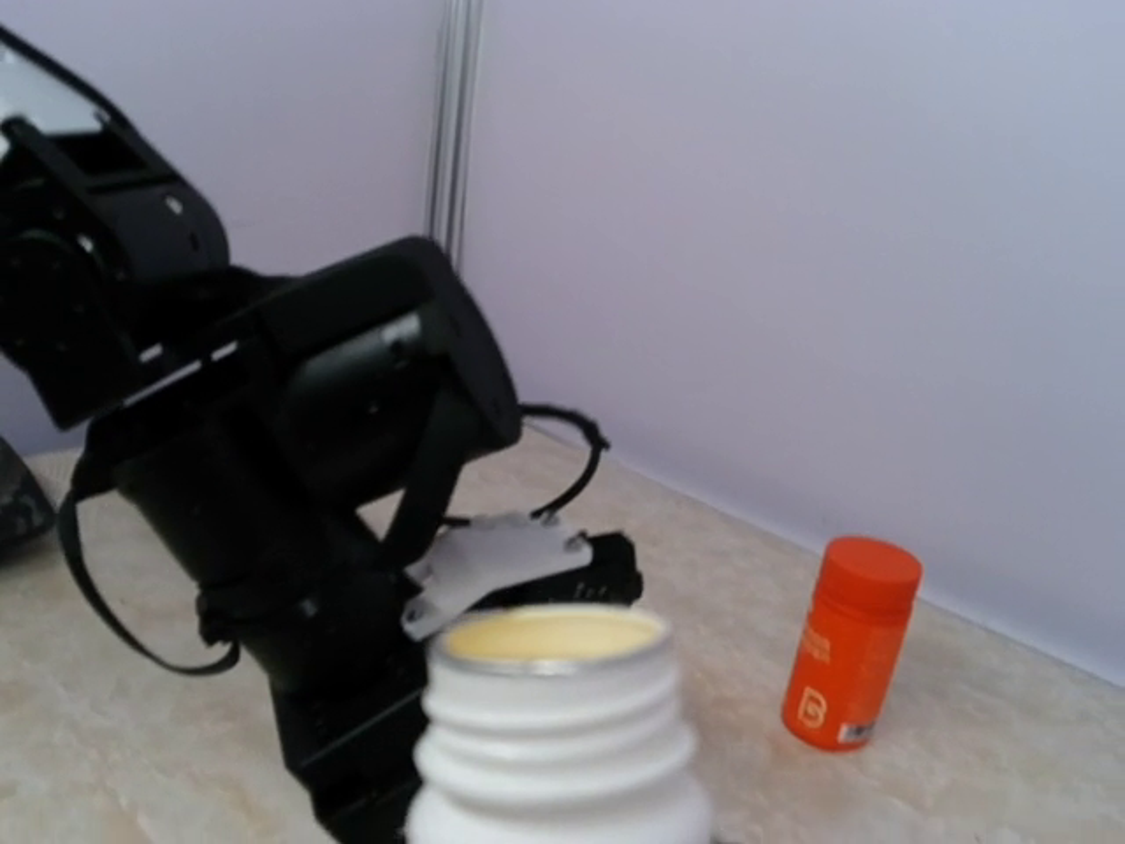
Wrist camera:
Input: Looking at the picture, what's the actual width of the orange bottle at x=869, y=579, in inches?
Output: Best guess: 2.0 inches.
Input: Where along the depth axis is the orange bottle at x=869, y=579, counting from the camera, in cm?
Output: It's 42.0 centimeters away.
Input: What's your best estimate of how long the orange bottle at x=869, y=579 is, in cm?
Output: 11.6 centimeters or so.
